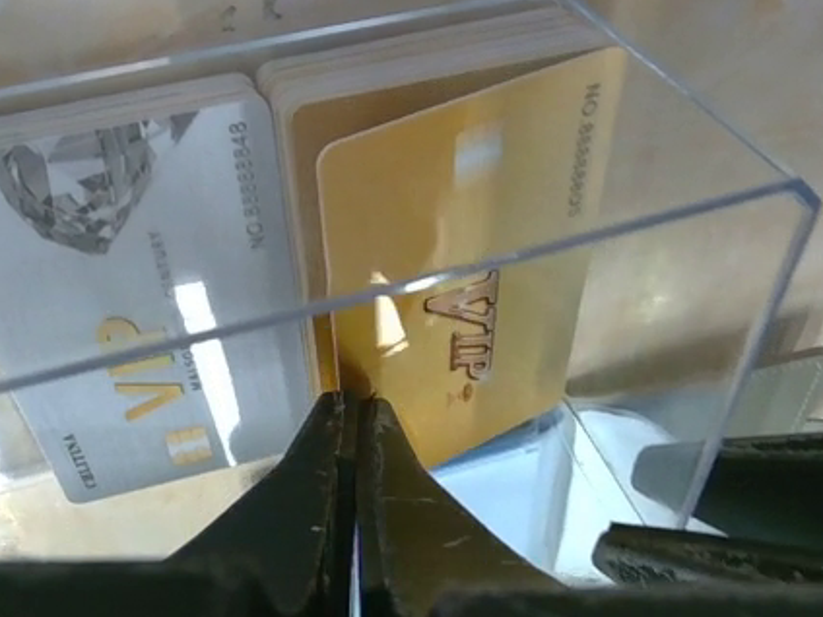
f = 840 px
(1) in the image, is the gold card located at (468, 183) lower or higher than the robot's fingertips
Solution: The gold card located at (468, 183) is higher in the image.
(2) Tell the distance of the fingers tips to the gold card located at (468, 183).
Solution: From the fingertips, the distance to the gold card located at (468, 183) comes to 0.046 m.
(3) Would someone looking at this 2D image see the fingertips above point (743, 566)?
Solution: Yes.
